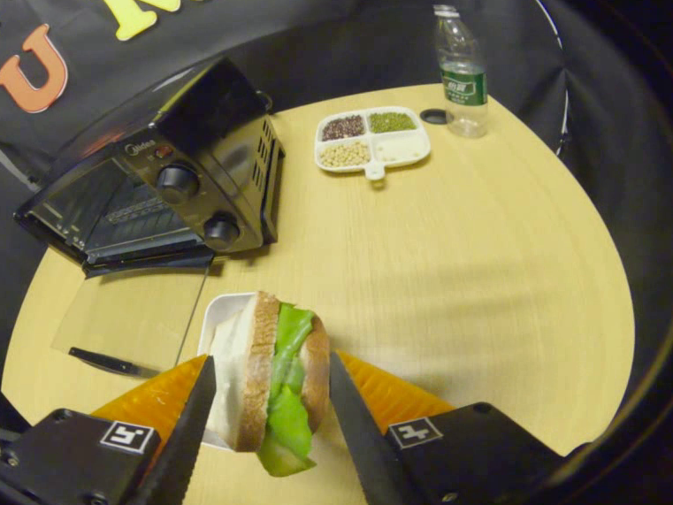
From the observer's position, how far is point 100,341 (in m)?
0.280

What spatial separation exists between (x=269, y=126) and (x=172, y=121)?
229mm

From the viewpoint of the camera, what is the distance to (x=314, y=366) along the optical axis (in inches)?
5.22

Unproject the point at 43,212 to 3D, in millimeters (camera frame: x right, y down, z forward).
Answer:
(-405, -65, 235)

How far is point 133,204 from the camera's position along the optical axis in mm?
363

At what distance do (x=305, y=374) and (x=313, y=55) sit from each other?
600 millimetres

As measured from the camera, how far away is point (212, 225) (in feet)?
0.796

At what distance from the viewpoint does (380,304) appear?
0.247 meters

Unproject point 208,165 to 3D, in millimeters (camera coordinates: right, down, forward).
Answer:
(-98, -78, 197)

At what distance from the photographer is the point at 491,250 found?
250 millimetres

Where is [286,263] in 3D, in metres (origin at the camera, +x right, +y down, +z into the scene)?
(-0.053, 0.013, 0.296)

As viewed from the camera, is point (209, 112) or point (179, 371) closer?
point (179, 371)

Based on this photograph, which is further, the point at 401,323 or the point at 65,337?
the point at 65,337

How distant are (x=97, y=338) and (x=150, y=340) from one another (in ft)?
0.411

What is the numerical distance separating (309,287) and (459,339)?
0.151m

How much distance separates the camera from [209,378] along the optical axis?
0.118 metres

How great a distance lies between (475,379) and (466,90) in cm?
34.8

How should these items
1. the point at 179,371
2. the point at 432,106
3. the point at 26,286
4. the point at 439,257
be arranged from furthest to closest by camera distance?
the point at 26,286 → the point at 432,106 → the point at 439,257 → the point at 179,371

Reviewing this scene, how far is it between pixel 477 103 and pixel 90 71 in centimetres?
77.6

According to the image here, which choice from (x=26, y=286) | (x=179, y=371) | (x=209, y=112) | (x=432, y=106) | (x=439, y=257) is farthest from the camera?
(x=26, y=286)

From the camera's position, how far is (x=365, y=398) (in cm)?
10.1

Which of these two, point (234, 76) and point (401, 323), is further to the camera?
point (234, 76)

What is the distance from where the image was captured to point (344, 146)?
36.5 centimetres
